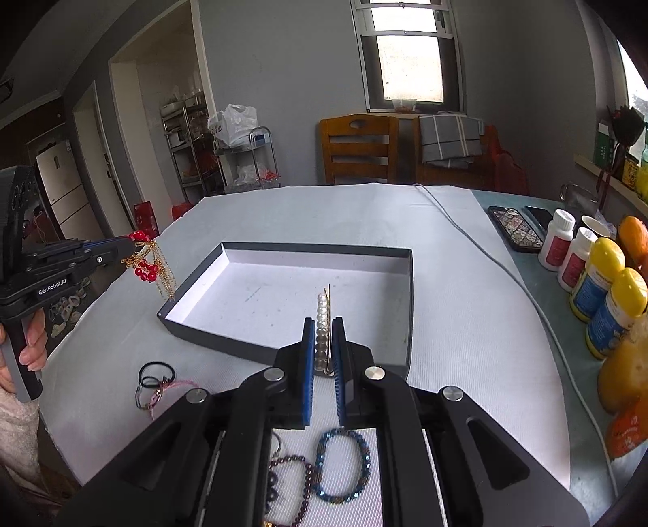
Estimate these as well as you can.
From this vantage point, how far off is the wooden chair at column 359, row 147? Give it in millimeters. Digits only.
1148
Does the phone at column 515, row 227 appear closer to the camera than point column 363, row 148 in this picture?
Yes
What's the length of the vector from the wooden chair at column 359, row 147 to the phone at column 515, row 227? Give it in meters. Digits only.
0.959
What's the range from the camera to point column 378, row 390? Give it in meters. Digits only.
0.066
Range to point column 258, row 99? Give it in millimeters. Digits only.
1162
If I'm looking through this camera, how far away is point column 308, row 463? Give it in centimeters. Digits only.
15.4
